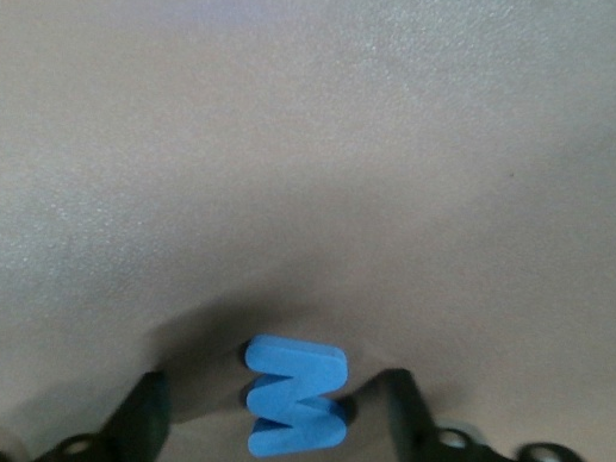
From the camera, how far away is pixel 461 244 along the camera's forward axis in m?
0.14

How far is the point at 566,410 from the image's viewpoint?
153 mm

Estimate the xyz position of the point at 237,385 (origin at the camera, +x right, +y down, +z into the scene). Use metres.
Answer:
(-0.023, 0.051, 0.153)

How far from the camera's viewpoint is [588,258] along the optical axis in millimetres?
143

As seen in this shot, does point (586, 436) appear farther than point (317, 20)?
Yes

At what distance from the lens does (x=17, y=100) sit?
0.14 metres

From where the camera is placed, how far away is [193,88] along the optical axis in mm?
135

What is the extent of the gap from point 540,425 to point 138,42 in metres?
0.18

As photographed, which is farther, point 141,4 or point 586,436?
point 586,436

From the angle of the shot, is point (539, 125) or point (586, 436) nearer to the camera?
point (539, 125)

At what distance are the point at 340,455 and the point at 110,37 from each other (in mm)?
152

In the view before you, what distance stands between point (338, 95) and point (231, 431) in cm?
11.5

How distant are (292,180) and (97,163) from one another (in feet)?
0.20

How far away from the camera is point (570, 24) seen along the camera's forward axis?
0.423 ft

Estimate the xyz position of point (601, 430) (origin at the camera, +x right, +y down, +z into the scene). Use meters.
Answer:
(0.098, 0.067, 0.154)

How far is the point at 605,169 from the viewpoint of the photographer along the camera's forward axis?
0.14 m

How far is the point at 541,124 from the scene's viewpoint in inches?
5.31

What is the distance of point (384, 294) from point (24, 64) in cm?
12.9

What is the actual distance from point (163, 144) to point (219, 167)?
1.8 cm

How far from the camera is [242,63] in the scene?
0.436ft

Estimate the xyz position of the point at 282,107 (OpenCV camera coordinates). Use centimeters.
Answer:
(-0.7, -3.7, 13.5)
